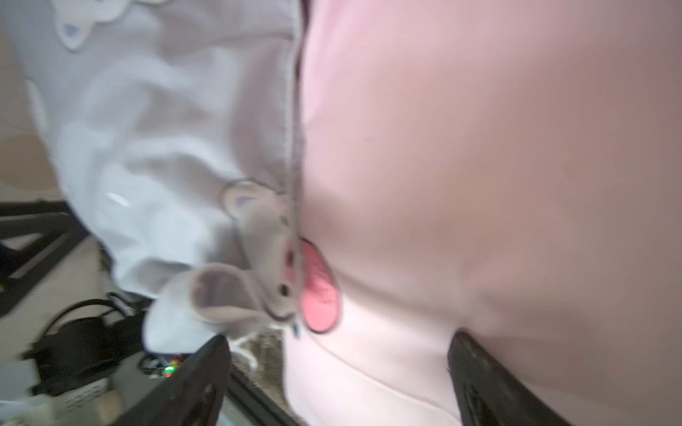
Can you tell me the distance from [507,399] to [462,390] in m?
0.03

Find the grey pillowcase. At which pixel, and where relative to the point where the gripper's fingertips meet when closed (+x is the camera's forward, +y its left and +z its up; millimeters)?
(147, 129), offset (10, 86, 85)

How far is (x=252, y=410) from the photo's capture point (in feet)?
1.13

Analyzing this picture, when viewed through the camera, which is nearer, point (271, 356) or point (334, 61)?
point (334, 61)

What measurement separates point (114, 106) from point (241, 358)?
34.4 cm

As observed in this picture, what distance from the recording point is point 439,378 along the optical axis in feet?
0.35

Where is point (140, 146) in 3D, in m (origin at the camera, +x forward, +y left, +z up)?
(0.106, 0.089, 0.027)

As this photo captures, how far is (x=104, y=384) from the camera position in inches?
23.40

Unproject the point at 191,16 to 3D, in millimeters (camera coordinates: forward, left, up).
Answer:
(104, 65, 80)

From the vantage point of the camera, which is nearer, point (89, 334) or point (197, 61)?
point (197, 61)

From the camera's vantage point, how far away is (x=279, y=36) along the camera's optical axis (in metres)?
0.10

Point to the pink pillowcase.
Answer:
[480, 147]

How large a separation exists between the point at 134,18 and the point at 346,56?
9.7cm

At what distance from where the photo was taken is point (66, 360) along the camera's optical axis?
1.115 ft

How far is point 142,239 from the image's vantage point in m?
0.12

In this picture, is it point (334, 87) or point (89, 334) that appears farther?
point (89, 334)

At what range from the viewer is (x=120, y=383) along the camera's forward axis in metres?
0.58

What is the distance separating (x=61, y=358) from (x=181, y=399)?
46.5 cm

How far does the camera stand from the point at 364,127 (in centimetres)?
9.8
